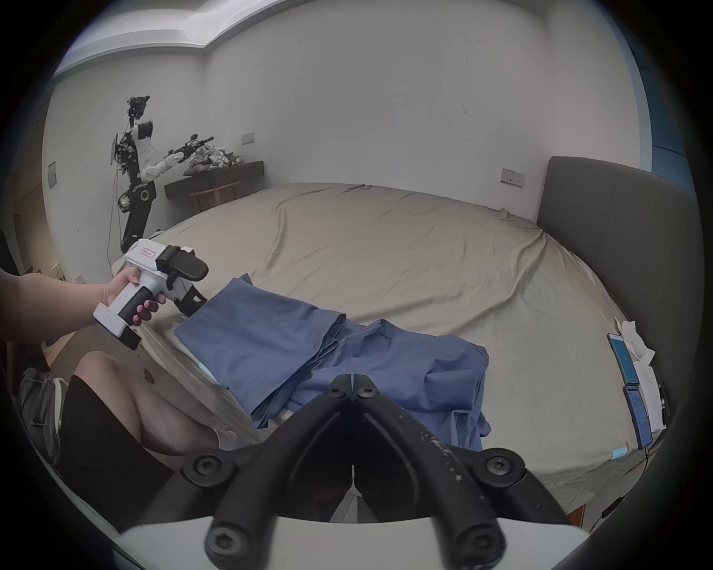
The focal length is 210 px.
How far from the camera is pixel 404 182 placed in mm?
1341

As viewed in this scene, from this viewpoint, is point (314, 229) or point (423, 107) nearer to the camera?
point (314, 229)

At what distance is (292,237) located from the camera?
2.015 feet

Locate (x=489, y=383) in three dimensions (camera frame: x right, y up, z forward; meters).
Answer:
(0.181, -0.134, 0.231)

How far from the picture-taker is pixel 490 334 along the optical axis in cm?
30.3

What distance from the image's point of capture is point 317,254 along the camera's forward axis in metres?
0.519

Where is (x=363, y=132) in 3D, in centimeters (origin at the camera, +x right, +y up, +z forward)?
(5.0, 107.3, 122.7)

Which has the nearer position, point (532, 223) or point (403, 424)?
point (403, 424)

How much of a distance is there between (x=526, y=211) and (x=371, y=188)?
1.125 m

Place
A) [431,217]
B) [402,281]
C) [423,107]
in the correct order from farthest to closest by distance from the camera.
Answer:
[423,107] → [431,217] → [402,281]

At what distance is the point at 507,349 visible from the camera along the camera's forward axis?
27.5 centimetres

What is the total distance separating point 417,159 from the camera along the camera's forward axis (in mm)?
1222

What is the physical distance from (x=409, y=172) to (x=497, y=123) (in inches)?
28.57

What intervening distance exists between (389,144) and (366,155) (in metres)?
0.185

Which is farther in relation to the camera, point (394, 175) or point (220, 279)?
point (394, 175)

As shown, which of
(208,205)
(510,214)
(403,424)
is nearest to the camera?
(403,424)

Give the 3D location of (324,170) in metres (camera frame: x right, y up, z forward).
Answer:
(-0.255, 0.898, 1.481)

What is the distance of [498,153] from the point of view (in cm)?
99.1

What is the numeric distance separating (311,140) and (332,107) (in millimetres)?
312

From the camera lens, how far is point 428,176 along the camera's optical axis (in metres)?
1.262

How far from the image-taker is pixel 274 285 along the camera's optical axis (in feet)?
1.329

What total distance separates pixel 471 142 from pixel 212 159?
6.470ft

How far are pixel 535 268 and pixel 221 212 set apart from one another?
1.400 meters
